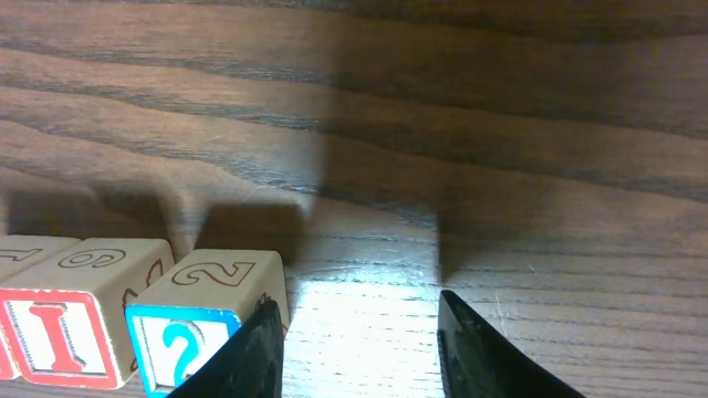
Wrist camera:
Centering the claw on the plain wooden block at 25,250 means moving it 9.8 cm to the left and 1.2 cm up.
The fingertips would draw level with the plain wooden block at 25,250 after a forward move of 1.9 cm.
